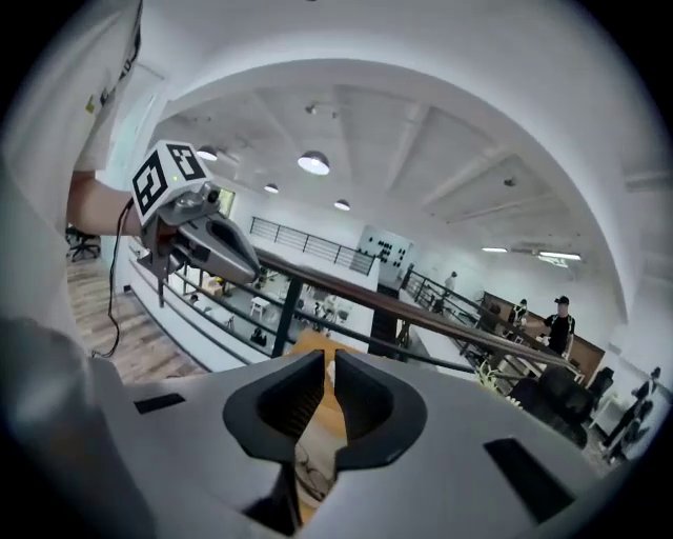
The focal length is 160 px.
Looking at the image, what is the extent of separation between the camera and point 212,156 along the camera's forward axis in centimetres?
241.3

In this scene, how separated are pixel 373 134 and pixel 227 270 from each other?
3.965 meters

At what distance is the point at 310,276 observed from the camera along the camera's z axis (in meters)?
0.710

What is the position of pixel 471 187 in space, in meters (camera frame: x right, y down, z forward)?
(3.319, -1.961, 2.935)

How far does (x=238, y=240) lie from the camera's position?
0.215m

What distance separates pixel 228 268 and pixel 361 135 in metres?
4.060

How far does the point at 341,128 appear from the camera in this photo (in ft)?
9.105

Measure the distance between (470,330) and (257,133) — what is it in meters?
5.214

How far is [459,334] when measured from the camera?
0.626 meters

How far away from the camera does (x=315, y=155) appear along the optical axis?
1.989 meters

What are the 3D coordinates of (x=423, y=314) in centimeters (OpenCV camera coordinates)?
(40.4, 21.3, 66.6)

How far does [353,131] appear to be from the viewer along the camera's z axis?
9.255 ft

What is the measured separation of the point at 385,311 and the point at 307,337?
351mm

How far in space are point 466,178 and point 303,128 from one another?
387.3 centimetres

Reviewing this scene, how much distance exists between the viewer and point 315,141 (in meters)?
3.386

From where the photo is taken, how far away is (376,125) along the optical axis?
249.8 centimetres

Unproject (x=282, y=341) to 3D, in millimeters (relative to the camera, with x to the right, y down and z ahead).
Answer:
(-298, 410, 817)
